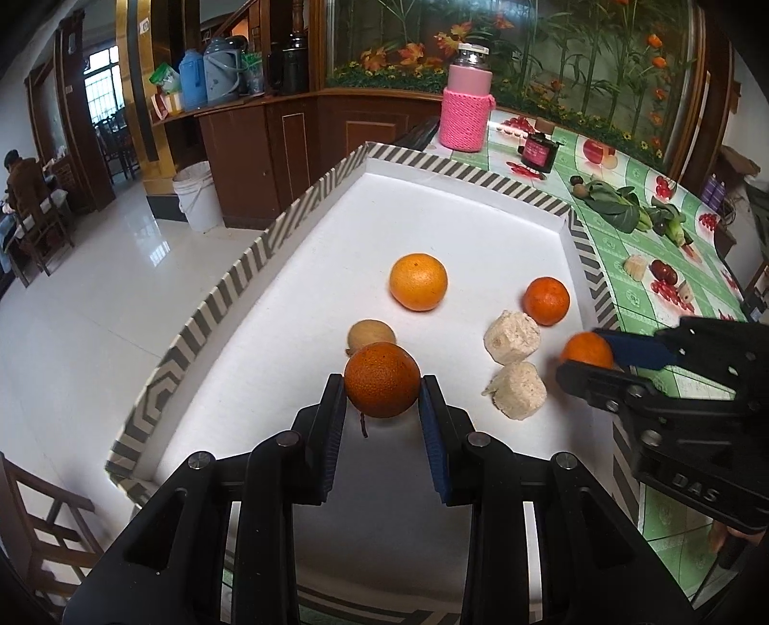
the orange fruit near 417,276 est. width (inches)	1.3
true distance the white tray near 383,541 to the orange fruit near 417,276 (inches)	5.2
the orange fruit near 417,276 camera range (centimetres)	15.8
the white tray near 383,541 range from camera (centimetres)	9.7
